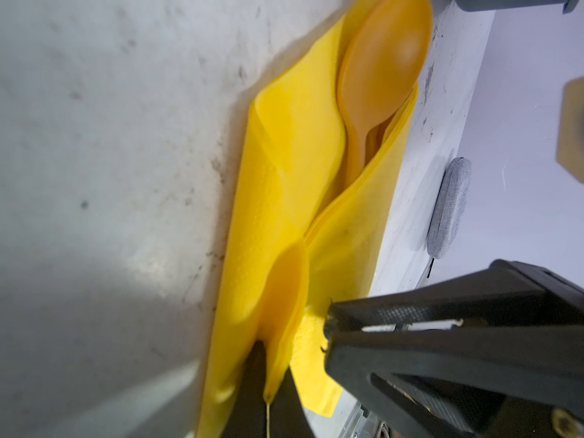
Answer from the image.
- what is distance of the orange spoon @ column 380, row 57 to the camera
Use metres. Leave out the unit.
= 0.092
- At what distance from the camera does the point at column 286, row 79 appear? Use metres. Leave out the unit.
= 0.068
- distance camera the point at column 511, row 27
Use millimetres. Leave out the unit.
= 456
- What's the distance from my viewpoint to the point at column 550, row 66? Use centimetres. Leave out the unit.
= 44.8
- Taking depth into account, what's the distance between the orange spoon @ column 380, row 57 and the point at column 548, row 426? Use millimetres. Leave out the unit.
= 120
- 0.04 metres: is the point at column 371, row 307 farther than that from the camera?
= yes
